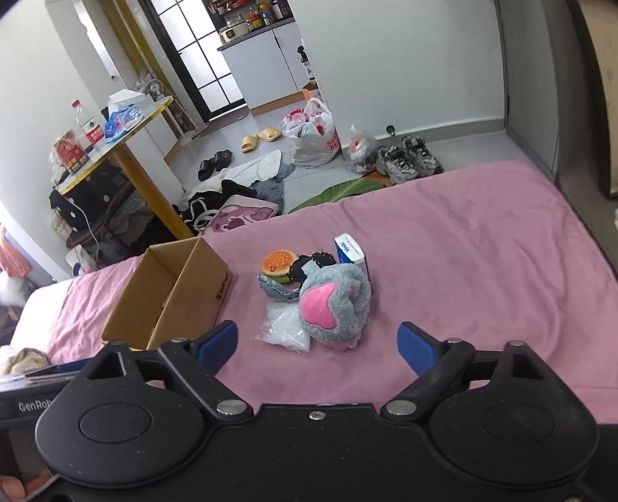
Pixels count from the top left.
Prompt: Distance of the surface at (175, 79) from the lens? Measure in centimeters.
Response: Around 244.0 cm.

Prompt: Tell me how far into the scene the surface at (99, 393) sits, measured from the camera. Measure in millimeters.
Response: It's about 50 mm away.

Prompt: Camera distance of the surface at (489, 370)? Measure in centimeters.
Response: The surface at (489, 370) sits about 7.2 cm away.

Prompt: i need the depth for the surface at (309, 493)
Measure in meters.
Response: It's about 0.034 m away.

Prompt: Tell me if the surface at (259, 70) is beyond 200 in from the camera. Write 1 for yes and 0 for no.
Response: 0

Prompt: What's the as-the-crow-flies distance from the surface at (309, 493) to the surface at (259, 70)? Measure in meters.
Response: Roughly 2.601 m in a straight line.

